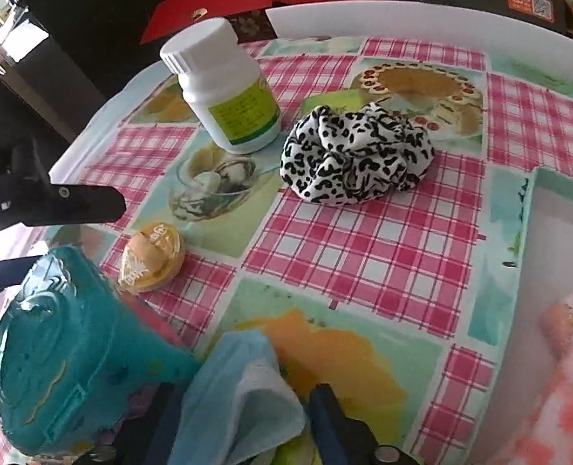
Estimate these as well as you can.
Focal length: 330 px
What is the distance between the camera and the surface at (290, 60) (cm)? 31.9 cm
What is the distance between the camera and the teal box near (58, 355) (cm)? 8.6 cm
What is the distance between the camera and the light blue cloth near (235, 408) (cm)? 10.1 cm
